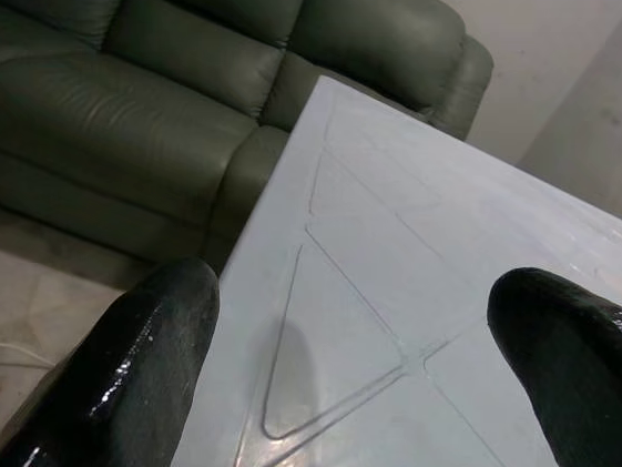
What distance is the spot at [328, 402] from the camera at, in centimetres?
Around 17.3 centimetres.
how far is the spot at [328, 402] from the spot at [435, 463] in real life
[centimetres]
It comes to 4.7 centimetres.
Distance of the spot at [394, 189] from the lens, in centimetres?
The spot at [394, 189] sits about 42.3 centimetres away.
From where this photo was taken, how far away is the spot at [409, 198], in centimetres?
Its depth is about 42.0 centimetres.
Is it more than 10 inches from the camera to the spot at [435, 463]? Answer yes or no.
no
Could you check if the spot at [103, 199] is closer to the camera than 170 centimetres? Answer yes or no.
yes
